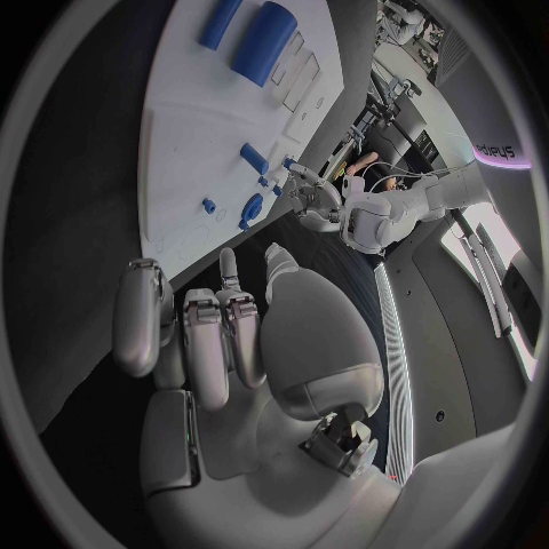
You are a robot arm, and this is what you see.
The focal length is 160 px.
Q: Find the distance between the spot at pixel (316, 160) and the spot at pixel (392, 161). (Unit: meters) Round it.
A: 1.30 meters.
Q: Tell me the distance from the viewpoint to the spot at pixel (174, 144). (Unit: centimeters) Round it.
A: 9 centimeters.
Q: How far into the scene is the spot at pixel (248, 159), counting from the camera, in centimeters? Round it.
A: 17 centimeters.
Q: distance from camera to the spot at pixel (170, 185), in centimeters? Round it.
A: 11 centimeters.
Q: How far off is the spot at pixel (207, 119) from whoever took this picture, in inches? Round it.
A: 4 inches.
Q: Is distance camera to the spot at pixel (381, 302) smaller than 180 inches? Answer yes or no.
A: Yes.
